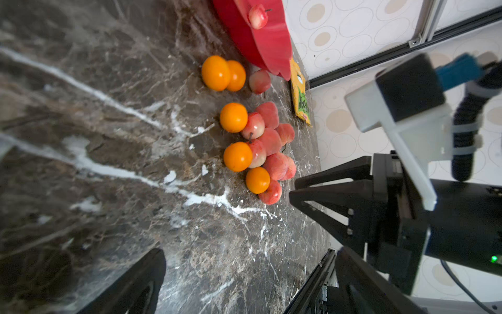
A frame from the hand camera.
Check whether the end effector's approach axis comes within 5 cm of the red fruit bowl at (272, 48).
Nope
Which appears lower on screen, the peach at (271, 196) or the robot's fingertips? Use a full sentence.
In the 2D image, the robot's fingertips appear lower than the peach at (271, 196).
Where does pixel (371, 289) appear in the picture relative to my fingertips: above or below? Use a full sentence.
In the picture, pixel (371, 289) is below the fingertips.
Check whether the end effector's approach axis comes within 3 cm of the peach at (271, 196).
Nope
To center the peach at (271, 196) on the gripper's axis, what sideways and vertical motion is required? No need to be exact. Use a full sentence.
The alignment correction needed for the peach at (271, 196) in the gripper's frame is 0.03 m right and 0.07 m down.
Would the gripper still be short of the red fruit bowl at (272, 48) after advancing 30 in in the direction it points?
Nope
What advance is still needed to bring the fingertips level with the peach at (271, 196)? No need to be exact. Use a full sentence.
Along the gripper's pointing direction, the peach at (271, 196) lies ahead of the fingertips by 0.13 m.
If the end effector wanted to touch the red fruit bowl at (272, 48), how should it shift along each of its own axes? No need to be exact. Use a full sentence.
The TCP reaches the red fruit bowl at (272, 48) after a tool-frame translation of 0.05 m right, 0.11 m up and 0.34 m forward.
